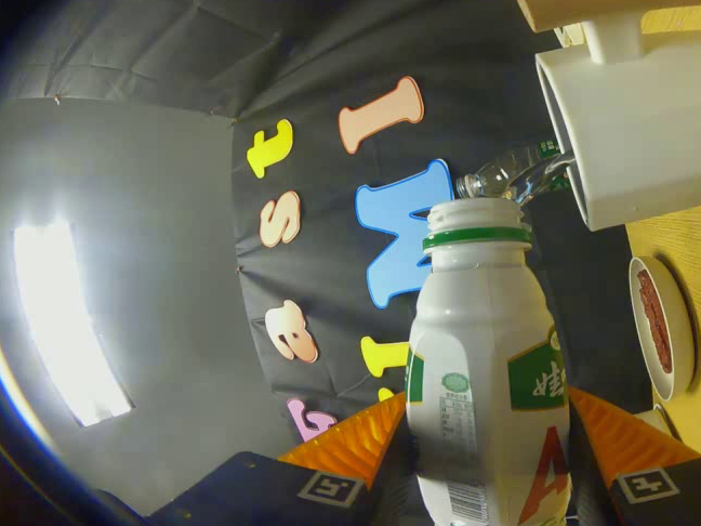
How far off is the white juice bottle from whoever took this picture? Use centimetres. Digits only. 8.9
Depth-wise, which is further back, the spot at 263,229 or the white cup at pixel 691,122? spot at 263,229
